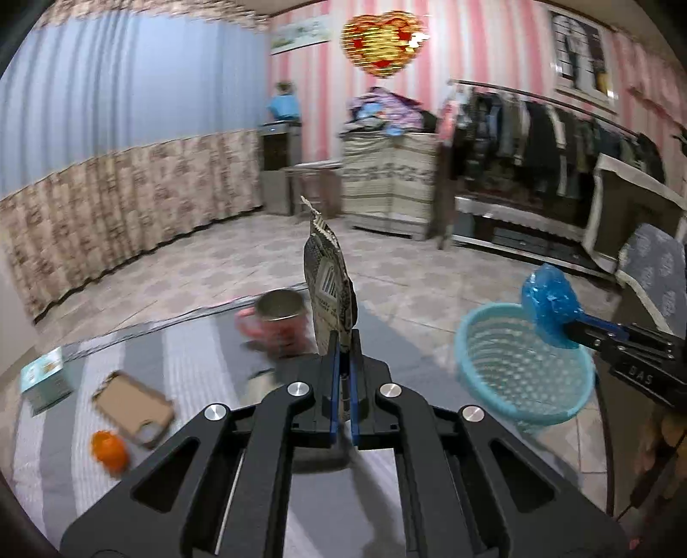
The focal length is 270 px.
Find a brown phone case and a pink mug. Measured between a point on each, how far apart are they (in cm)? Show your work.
Brown phone case: at (141, 413), depth: about 22.2 cm
Pink mug: at (280, 322), depth: about 31.3 cm
Difference across the image: about 20.7 cm
Depth difference = 31.3 - 22.2 = 9.1 cm
Distance = sqrt(difference across the image^2 + depth difference^2) = sqrt(20.7^2 + 9.1^2) = 22.6 cm
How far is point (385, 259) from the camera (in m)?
1.771
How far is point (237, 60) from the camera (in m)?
1.979
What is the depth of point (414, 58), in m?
1.776
